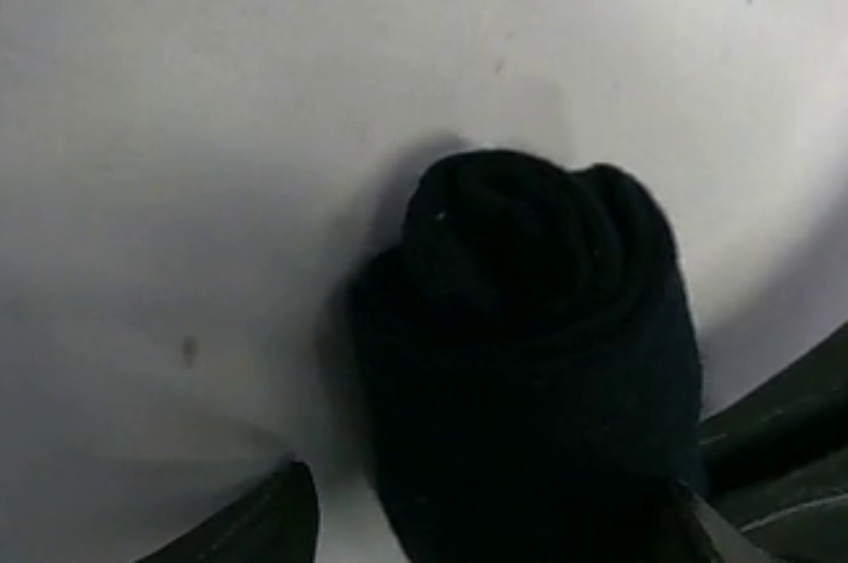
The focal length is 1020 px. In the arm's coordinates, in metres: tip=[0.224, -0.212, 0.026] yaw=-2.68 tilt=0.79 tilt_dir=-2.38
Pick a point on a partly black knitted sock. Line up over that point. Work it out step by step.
Partly black knitted sock: pixel (523, 324)
Spot straight below the gripper: (475, 496)
Gap right in the image ≈ 0.007 m
Gap up in the image ≈ 0.028 m
Image right, in the arm's axes = (cos(yaw), sin(yaw)) = (cos(-2.68), sin(-2.68)) = (-0.895, -0.445)
Image up, in the arm's axes = (-sin(yaw), cos(yaw)) = (0.445, -0.895)
Move = gap right × image right + gap up × image up = 0.007 × (-0.895, -0.445) + 0.028 × (0.445, -0.895) = (0.006, -0.028) m
Goal = tip + move = (0.224, -0.212) + (0.006, -0.028) = (0.230, -0.240) m
Distance to move = √(0.006² + (-0.028)²) = 0.029 m
Lined up before the move (within 0.02 m)? 0.029 ≥ 0.02, so no
